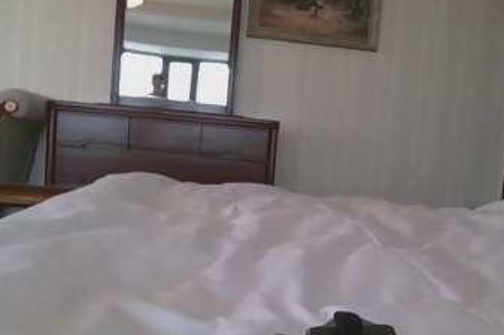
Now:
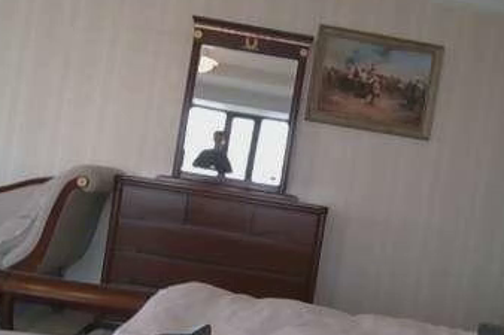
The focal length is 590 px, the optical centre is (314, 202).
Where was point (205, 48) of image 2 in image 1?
out of view
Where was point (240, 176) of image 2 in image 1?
[183, 100]
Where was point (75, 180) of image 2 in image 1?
[2, 105]
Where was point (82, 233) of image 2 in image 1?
[18, 167]
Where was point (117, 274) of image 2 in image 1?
hidden
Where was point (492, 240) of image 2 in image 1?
[446, 150]
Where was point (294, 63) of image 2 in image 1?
out of view
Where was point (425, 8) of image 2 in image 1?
out of view
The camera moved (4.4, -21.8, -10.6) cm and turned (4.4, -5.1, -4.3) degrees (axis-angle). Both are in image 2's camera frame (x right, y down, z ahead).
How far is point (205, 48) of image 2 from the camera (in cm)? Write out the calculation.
Same point in image 1: out of view, so can't triangulate
Depth by eye: about 358.6 cm
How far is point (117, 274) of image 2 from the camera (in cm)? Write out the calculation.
Same point in image 1: hidden, so can't triangulate
Depth by eye: about 314.6 cm
